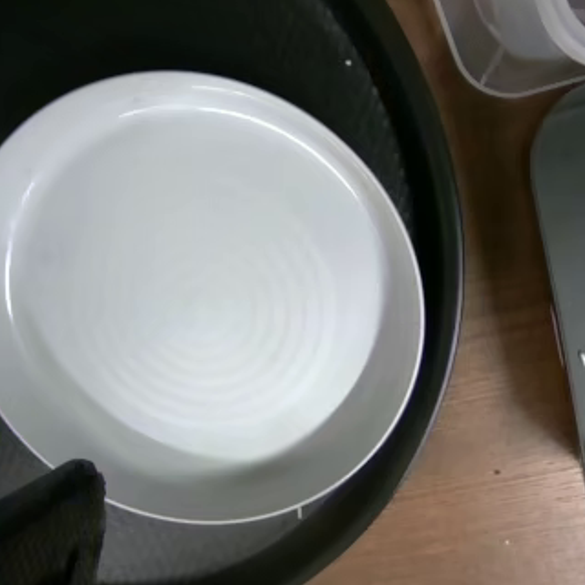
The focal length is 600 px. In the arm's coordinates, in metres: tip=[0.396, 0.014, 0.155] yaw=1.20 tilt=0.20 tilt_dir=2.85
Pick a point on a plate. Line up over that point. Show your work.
Plate: pixel (187, 276)
Where the gripper would land: (370, 277)
Gap right in the image ≈ -0.077 m
Gap up in the image ≈ -0.002 m
Image right, in the arm's axes = (cos(yaw), sin(yaw)) = (cos(1.20), sin(1.20)) = (0.362, 0.932)
Image up, in the arm's axes = (-sin(yaw), cos(yaw)) = (-0.932, 0.362)
Move = gap right × image right + gap up × image up = -0.077 × (0.362, 0.932) + (-0.002) × (-0.932, 0.362) = (-0.026, -0.072) m
Goal = tip + move = (0.396, 0.014) + (-0.026, -0.072) = (0.370, -0.058) m
Distance to move = √((-0.026)² + (-0.072)²) = 0.077 m
Lined up to begin with (within 0.02 m)? 0.077 ≥ 0.02, so no
